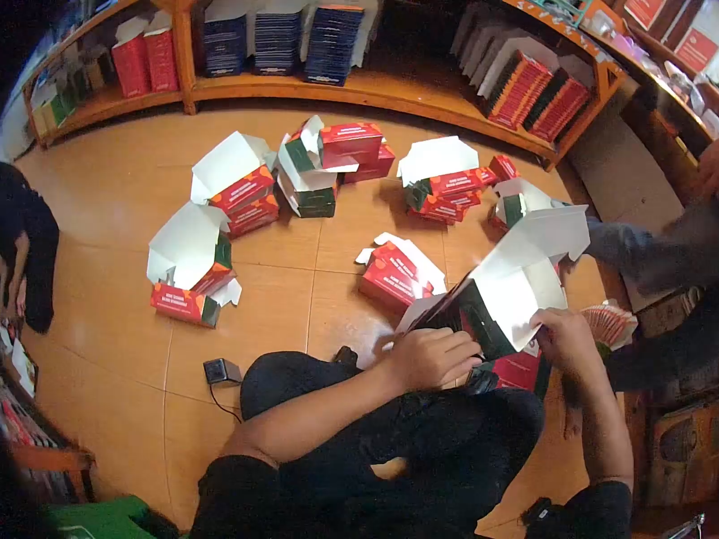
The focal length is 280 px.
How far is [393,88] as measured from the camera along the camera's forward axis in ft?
3.459

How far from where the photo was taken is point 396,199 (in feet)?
3.170

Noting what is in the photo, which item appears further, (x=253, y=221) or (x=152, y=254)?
(x=253, y=221)

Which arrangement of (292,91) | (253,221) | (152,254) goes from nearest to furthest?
(152,254) → (253,221) → (292,91)

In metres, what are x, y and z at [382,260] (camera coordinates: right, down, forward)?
(0.058, -0.021, 0.688)

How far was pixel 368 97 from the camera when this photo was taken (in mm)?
1058

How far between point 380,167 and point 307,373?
28.98 inches

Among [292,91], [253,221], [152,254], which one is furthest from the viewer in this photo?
[292,91]

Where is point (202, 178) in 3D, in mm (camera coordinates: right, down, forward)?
(-472, -264, 688)

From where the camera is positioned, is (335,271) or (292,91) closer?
(335,271)

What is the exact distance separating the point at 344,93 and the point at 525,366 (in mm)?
1282

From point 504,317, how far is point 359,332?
1.340ft

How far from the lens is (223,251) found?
0.633 m

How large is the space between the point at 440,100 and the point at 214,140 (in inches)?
45.10

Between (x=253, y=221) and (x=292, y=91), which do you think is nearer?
(x=253, y=221)

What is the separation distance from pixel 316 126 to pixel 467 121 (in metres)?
0.722

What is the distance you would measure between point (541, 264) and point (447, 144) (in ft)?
1.843

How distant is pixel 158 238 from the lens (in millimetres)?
564

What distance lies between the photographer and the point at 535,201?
896 mm

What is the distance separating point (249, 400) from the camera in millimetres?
394

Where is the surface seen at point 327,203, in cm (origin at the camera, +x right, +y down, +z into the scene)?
(-9.9, -19.8, 81.4)

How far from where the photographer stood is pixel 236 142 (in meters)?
0.660

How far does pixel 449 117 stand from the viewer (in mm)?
1083
